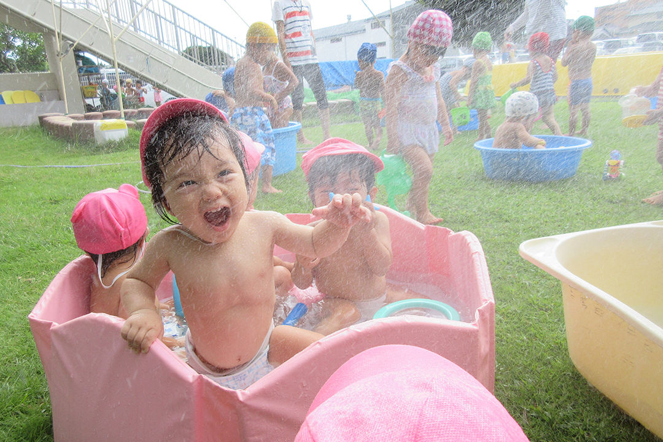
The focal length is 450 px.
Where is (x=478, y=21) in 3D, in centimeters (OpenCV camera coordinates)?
(324, -440, 1000)

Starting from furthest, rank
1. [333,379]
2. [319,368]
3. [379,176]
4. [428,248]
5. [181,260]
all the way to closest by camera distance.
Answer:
[379,176] → [428,248] → [181,260] → [319,368] → [333,379]

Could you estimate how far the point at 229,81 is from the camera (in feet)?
16.7

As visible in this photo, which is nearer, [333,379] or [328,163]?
[333,379]

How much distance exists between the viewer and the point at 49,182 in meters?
5.21

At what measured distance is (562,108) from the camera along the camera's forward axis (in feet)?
31.1

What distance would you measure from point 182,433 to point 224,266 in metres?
0.48

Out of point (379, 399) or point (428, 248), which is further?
point (428, 248)

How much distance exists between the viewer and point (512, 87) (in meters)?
6.75

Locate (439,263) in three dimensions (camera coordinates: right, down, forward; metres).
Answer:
(0.55, 0.22, 2.31)

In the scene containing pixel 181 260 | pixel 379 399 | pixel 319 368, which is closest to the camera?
pixel 379 399

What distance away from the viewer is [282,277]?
2281 mm

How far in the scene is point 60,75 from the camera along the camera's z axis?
1097 centimetres

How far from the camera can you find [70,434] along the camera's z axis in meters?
1.40

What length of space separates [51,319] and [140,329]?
2.00 ft

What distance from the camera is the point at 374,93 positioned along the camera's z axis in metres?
6.25

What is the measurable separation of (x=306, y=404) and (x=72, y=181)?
4.95 meters

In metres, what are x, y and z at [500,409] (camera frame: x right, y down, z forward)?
(0.28, 0.31, 0.75)

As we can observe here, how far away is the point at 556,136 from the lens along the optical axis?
5133 mm

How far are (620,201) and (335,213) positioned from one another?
128 inches

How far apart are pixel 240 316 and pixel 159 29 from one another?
971 centimetres

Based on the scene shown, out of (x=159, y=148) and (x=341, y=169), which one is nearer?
(x=159, y=148)

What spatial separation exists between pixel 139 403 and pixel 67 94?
509 inches
